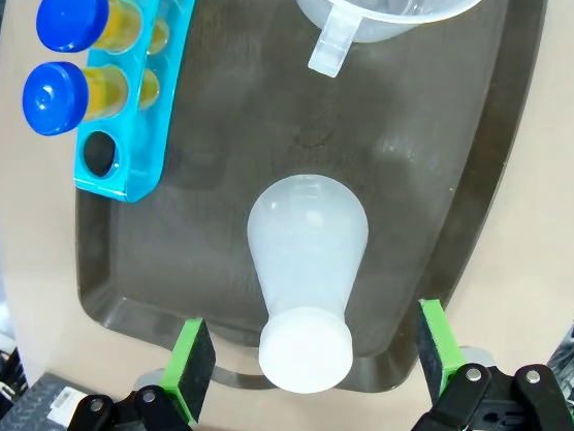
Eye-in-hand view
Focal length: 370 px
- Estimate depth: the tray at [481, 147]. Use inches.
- 9.3 in
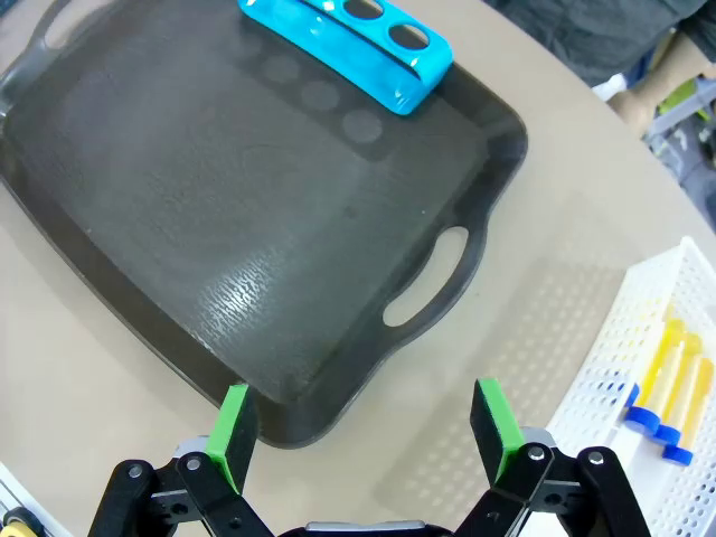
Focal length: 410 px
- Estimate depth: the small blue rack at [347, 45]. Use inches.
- 9.8 in
